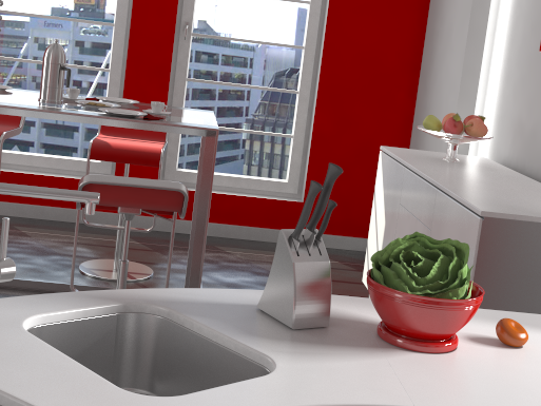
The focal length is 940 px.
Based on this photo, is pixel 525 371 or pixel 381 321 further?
pixel 381 321

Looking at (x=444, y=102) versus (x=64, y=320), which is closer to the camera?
(x=64, y=320)

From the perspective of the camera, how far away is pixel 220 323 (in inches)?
71.3

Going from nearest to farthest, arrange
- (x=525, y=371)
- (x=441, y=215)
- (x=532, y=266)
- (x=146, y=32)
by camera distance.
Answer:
1. (x=525, y=371)
2. (x=532, y=266)
3. (x=441, y=215)
4. (x=146, y=32)

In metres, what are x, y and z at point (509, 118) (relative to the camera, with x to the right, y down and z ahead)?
(1.33, -0.47, 5.18)

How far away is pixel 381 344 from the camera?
1809 mm

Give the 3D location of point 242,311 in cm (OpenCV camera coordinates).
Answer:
(-6, 22, 190)

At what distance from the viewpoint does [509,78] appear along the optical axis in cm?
523

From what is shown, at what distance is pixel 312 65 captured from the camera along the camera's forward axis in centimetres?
640

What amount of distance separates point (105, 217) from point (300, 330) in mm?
4670

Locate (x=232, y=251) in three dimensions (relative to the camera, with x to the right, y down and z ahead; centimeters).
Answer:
(-25, 31, 609)

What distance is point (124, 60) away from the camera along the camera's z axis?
630 cm

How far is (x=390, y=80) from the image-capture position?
6358 mm

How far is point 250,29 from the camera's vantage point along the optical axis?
6329 millimetres

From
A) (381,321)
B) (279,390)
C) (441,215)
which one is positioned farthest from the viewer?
(441,215)

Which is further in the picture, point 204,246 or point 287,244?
point 204,246

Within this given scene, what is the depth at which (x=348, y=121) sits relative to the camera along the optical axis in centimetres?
639

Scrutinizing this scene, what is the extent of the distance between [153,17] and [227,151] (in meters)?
1.05

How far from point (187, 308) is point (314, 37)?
4.71 meters

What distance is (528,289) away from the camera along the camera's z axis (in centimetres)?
355

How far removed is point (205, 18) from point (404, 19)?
1.35 m

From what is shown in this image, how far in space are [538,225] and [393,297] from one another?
6.26 feet

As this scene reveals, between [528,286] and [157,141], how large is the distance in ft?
8.10
